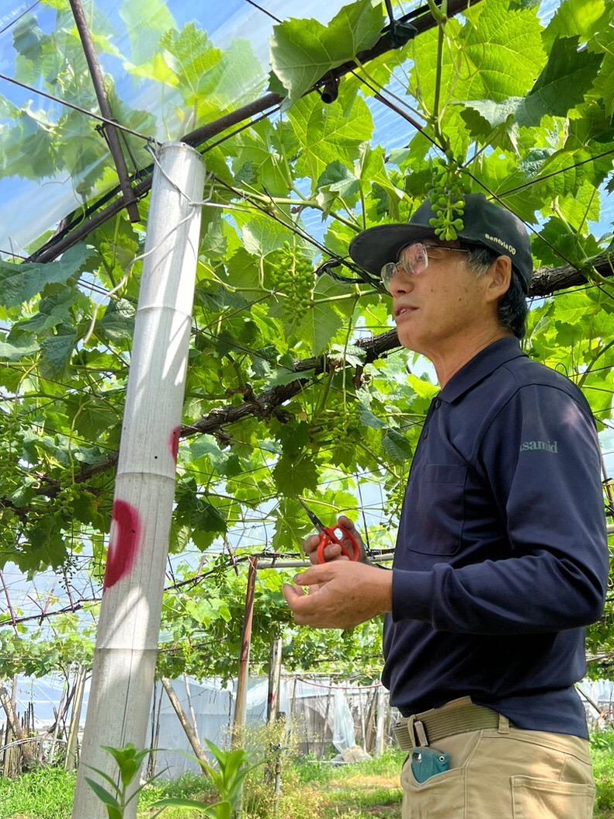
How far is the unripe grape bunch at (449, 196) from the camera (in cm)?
161.6
